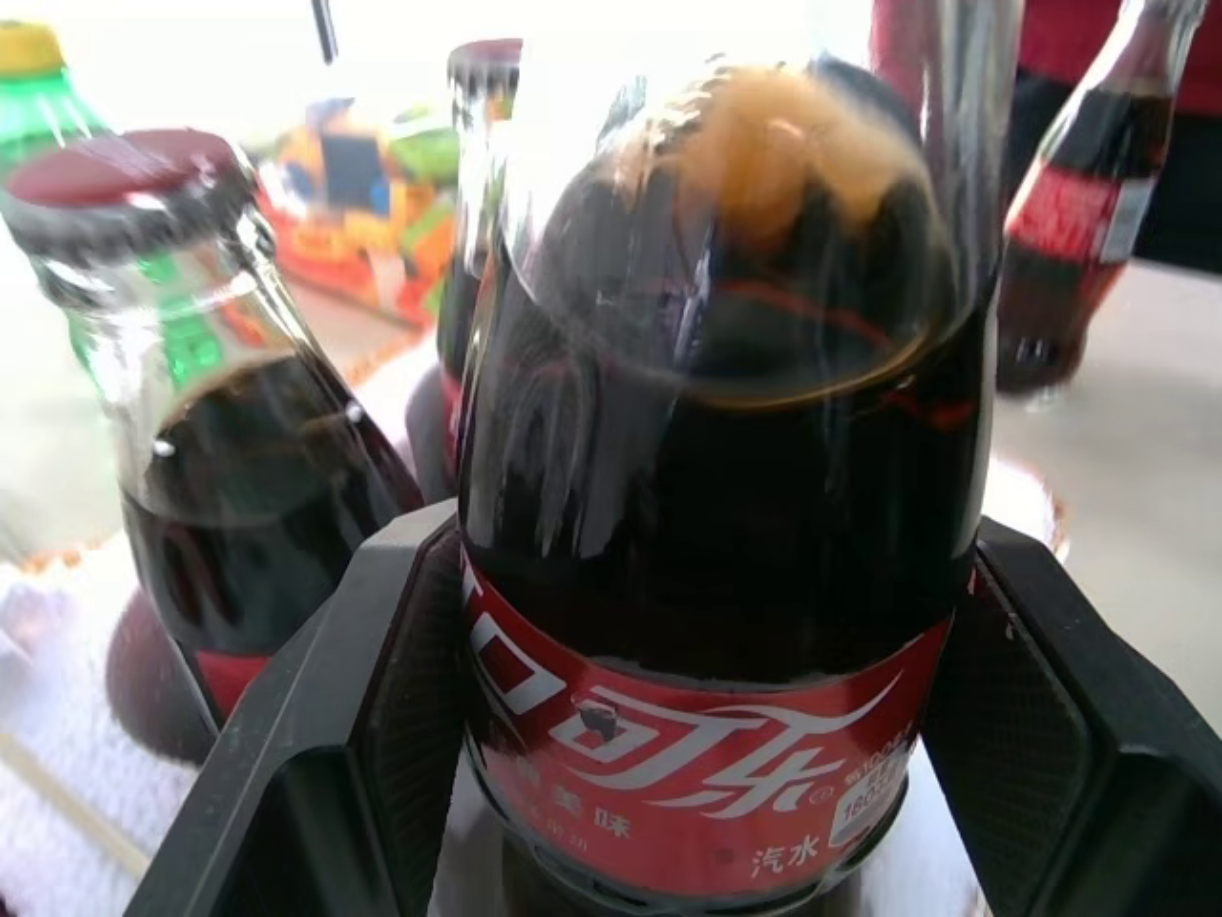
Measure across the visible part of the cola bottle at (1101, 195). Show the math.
Actual size ≈ 5.1 cm
Edge pixels: (1028, 170), (1145, 211)
Size in the image = √((1145 - 1028)² + (211 - 170)²) = 124 px
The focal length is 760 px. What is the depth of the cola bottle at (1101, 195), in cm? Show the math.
Depth = focal length × actual size / size in the image = 760 × 5.1 / 124 = 31.3 cm
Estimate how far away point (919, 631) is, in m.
0.065
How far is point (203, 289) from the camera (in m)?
0.106
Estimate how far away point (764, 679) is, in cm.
6.0
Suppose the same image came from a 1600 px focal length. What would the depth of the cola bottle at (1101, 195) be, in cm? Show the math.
Depth = focal length × actual size / size in the image = 1600 × 5.1 / 124 = 65.8 cm
